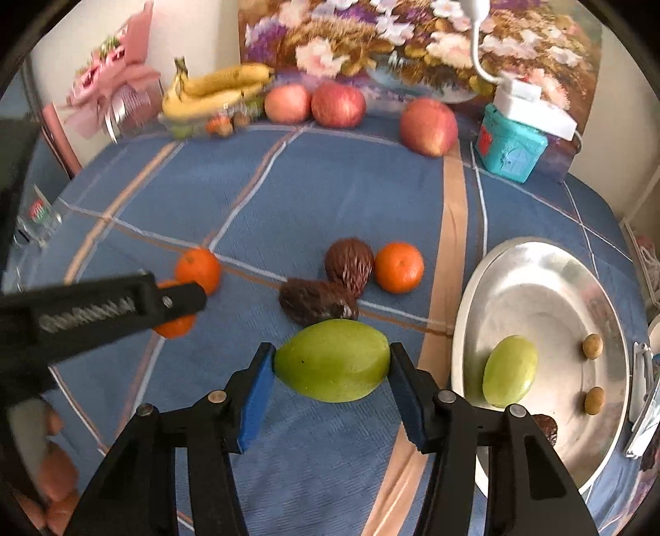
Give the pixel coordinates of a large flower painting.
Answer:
(412, 45)

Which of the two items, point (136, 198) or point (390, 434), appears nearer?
point (390, 434)

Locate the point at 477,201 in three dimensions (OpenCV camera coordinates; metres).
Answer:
(0.155, -0.086, 0.221)

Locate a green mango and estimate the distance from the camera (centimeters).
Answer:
[332,365], 9.8 centimeters

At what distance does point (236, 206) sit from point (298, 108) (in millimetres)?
185

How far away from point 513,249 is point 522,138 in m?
0.166

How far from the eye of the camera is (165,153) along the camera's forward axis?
0.312 meters

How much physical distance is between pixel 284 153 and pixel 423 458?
32.4 centimetres

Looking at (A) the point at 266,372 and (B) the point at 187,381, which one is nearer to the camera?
(A) the point at 266,372

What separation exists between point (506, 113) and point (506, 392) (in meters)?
0.289

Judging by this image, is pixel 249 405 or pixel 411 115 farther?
pixel 411 115

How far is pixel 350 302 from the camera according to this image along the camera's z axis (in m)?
0.151

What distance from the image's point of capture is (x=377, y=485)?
119 millimetres

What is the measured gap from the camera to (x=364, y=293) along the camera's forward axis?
0.183 meters

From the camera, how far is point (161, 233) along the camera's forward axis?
0.732 feet

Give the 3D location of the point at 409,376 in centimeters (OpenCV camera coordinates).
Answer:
(3.0, 3.5, 8.7)

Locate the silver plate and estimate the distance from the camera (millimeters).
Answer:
[536, 280], 177 millimeters

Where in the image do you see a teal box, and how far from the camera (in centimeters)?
[511, 148], 21.5 centimeters

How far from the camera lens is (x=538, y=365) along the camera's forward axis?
0.147 meters

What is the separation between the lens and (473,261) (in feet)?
0.625

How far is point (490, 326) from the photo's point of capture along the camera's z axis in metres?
0.164
